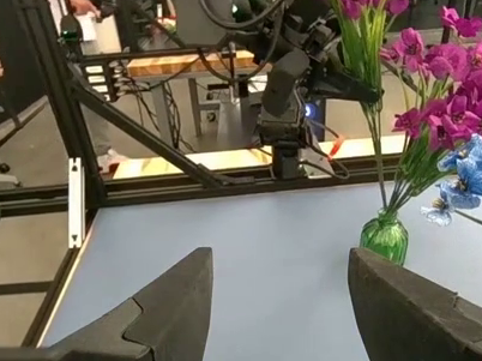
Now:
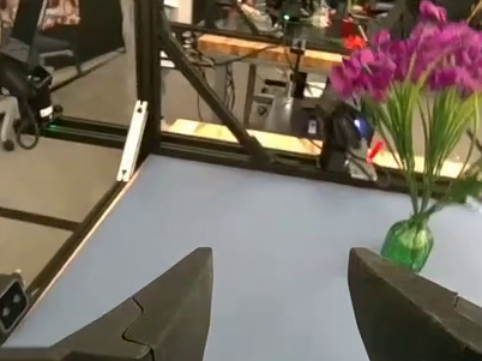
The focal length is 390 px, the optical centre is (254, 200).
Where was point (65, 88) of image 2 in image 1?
[5, 145]
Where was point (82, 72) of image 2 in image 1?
[20, 123]
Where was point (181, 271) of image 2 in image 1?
on the gripper
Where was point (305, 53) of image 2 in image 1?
[237, 55]
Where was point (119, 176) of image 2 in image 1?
[70, 243]
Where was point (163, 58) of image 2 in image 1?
[84, 107]
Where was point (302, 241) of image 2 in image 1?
[275, 263]
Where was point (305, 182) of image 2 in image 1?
[264, 197]
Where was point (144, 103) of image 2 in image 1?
[77, 160]
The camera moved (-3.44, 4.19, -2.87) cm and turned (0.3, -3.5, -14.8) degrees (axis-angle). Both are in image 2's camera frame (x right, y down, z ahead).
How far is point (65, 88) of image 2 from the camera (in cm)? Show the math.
Match in image 1: (5, 145)
Lens distortion: small
With the camera's turn undone = (5, 145) rotated by (-0.3, 3.5, 14.8) degrees = (58, 92)
Shift in x = 58 - 65 = -7 px, too small to triangulate
Depth ≈ 330.1 cm
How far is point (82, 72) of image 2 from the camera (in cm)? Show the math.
Match in image 1: (20, 123)
Lens distortion: small
With the camera's turn undone = (20, 123) rotated by (-0.3, 3.5, 14.8) degrees = (77, 75)
Shift in x = 77 - 82 = -5 px, too small to triangulate
Depth ≈ 366.2 cm
